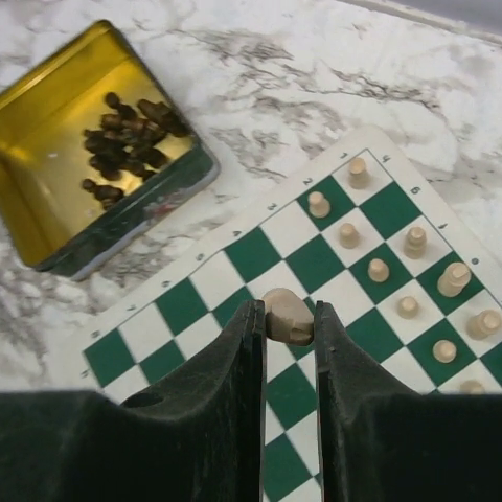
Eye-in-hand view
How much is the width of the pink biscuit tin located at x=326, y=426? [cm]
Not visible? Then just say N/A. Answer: N/A
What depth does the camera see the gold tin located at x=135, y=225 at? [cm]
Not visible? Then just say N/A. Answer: 38.4
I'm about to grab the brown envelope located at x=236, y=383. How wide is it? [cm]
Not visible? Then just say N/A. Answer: N/A
